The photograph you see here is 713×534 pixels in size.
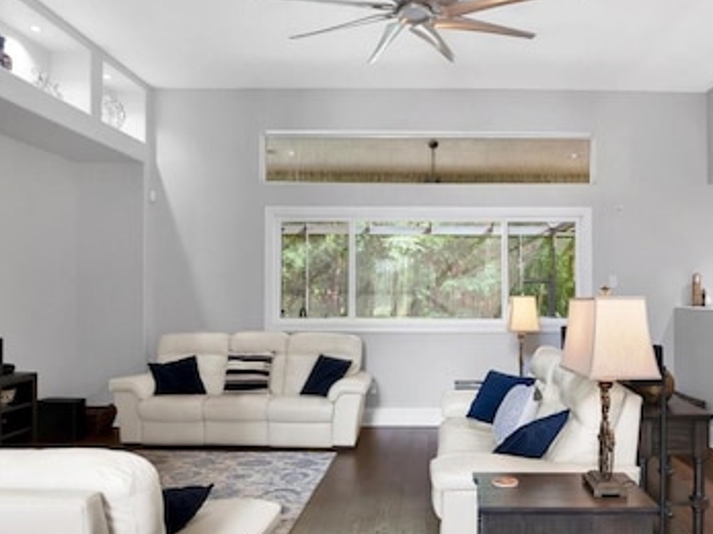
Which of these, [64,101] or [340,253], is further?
[340,253]

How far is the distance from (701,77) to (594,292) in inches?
85.6

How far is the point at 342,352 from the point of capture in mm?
5887

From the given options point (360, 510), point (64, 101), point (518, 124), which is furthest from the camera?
point (518, 124)

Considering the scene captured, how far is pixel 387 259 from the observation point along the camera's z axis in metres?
6.35

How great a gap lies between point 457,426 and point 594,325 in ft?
5.94

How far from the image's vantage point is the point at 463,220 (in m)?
6.22

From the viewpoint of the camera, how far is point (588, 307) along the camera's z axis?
2392mm

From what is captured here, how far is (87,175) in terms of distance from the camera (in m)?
6.40

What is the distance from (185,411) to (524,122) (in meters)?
4.06

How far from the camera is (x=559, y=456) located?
2.80 meters

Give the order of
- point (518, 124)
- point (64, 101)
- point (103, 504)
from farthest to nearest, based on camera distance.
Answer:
point (518, 124) > point (64, 101) > point (103, 504)

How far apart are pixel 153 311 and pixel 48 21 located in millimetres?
2691

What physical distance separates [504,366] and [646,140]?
2.59 metres

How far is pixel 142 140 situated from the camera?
6346mm

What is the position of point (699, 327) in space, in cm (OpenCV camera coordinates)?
(307, 54, 538)

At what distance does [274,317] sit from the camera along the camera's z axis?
6.40m

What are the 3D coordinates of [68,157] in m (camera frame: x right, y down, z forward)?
(-2.57, -0.98, 6.17)

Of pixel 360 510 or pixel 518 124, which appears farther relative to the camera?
pixel 518 124

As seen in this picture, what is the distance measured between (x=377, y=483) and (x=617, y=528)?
7.87 feet

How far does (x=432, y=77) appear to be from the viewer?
5.85 meters

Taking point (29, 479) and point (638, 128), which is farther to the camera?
point (638, 128)

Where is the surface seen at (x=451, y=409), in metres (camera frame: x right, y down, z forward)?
(0.69, 1.02, 4.47)
